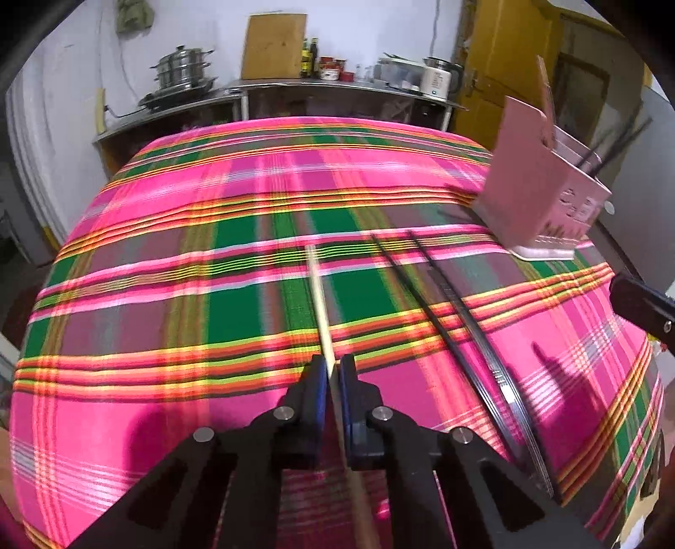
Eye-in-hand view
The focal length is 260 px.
**Which one's nearer, the metal counter seen at (337, 83) or the pale wooden chopstick seen at (318, 292)?**
the pale wooden chopstick

**Which one's nearer, the spot at (226, 275) or the spot at (520, 233)?**
the spot at (226, 275)

**Which one's nearer, the spot at (321, 494) or the spot at (252, 450)?**
the spot at (252, 450)

